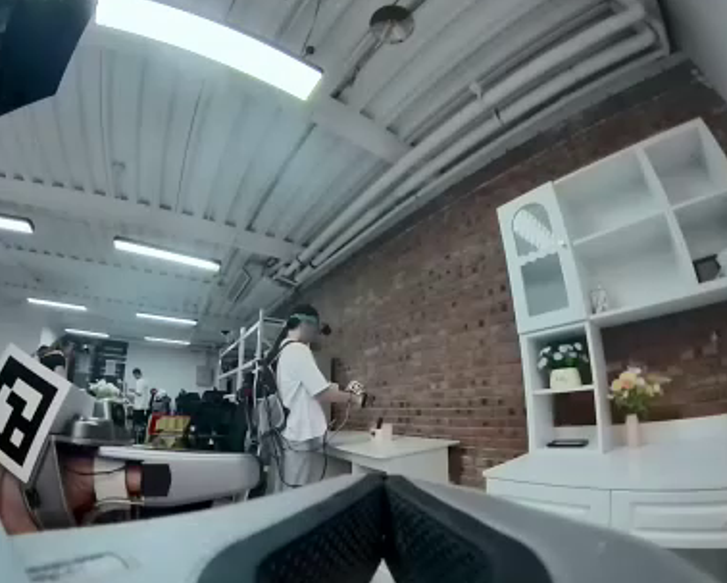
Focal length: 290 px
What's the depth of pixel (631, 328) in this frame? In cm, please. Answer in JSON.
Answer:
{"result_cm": 97.9}
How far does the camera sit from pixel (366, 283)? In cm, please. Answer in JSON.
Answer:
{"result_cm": 278.6}
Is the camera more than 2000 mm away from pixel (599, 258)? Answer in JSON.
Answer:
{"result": false}
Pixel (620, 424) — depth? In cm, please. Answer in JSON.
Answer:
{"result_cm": 86.9}
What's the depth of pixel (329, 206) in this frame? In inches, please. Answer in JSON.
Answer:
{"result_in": 118.1}
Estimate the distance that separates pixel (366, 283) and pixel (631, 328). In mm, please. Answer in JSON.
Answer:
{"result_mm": 2153}
